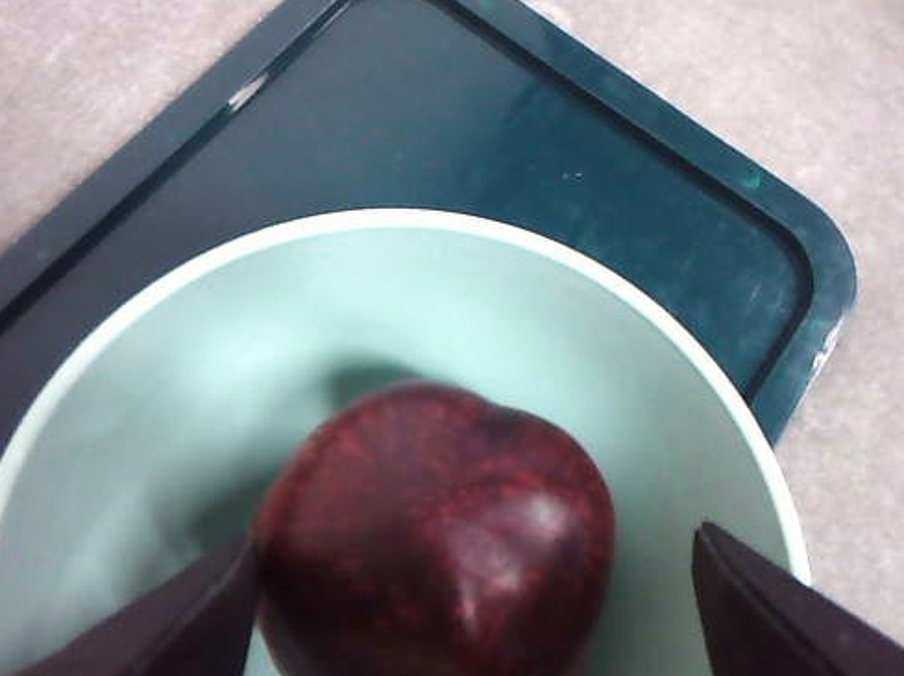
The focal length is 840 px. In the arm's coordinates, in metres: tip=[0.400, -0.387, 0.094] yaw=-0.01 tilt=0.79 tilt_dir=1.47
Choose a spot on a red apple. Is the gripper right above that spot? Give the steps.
Red apple: pixel (435, 532)
Where the gripper would land: (486, 551)
Gap right in the picture ~ -0.008 m
Gap up in the picture ~ 0.002 m
Picture right, in the arm's axes = (cos(yaw), sin(yaw)) = (cos(-0.01), sin(-0.01)) = (1.000, -0.010)
Picture up, in the arm's axes = (-sin(yaw), cos(yaw)) = (0.010, 1.000)
Move = gap right * picture right + gap up * picture up = -0.008 * (1.000, -0.010) + 0.002 * (0.010, 1.000) = (-0.008, 0.002) m
Goal = tip + move = (0.400, -0.387) + (-0.008, 0.002) = (0.392, -0.385) m
Length of the move = sqrt((-0.008)**2 + 0.002**2) = 0.008 m
Lined up (within 0.02 m)? 0.008 < 0.02, so yes
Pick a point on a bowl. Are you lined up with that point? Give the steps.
Bowl: pixel (146, 449)
Where the gripper would land: (486, 551)
Gap right in the picture ~ -0.056 m
Gap up in the picture ~ 0.020 m
Picture right, in the arm's axes = (cos(yaw), sin(yaw)) = (cos(-0.01), sin(-0.01)) = (1.000, -0.010)
Picture up, in the arm's axes = (-sin(yaw), cos(yaw)) = (0.010, 1.000)
Move = gap right * picture right + gap up * picture up = -0.056 * (1.000, -0.010) + 0.020 * (0.010, 1.000) = (-0.056, 0.021) m
Goal = tip + move = (0.400, -0.387) + (-0.056, 0.021) = (0.344, -0.366) m
Length of the move = sqrt((-0.056)**2 + 0.021**2) = 0.060 m
Lined up (within 0.02 m)? 0.060 >= 0.02, so no
